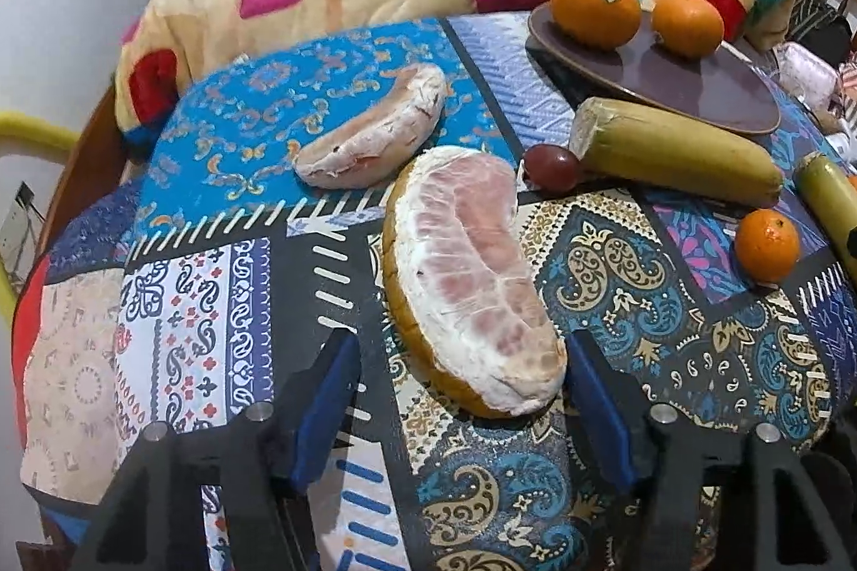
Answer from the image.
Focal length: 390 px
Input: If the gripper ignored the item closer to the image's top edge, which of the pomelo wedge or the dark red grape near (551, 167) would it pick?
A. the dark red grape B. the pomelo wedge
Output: B
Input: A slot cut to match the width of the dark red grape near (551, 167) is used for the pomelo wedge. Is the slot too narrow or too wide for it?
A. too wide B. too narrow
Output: B
